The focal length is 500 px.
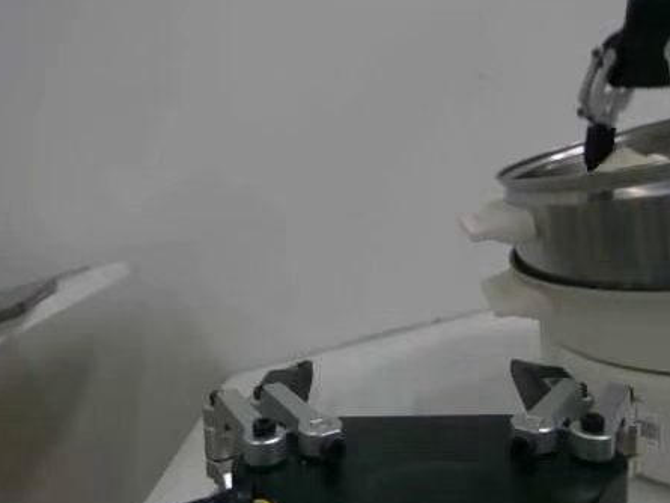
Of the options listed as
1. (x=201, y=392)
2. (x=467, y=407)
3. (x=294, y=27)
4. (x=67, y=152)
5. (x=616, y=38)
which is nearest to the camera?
(x=616, y=38)

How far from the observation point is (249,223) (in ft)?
2.326

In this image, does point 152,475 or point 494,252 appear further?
point 152,475

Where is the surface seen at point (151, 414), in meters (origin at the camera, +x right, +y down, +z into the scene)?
(-0.276, 0.248, 0.780)

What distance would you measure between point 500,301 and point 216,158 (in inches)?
18.41

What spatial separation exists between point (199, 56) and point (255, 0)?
10.2 centimetres

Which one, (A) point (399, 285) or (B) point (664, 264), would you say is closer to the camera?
(B) point (664, 264)

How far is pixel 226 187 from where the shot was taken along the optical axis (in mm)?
701

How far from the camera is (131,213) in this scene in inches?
28.29

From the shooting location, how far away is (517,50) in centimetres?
63.1

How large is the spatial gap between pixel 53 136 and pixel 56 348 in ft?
1.001

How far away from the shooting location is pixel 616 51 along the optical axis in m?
0.339

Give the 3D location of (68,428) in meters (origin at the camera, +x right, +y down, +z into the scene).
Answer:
(-0.402, 0.269, 0.793)

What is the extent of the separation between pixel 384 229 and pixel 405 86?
0.195m

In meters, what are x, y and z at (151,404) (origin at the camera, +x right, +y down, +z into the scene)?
(-0.275, 0.231, 0.777)

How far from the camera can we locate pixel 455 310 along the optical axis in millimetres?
712

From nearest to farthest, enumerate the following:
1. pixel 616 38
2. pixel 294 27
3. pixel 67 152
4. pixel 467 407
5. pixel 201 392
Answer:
1. pixel 616 38
2. pixel 467 407
3. pixel 294 27
4. pixel 67 152
5. pixel 201 392

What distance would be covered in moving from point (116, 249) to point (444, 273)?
1.530 feet

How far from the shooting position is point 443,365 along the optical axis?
0.581 metres

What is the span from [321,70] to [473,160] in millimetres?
237

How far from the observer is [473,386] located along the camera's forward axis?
0.514 metres

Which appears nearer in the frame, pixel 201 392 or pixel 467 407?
pixel 467 407

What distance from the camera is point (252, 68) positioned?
0.666 metres
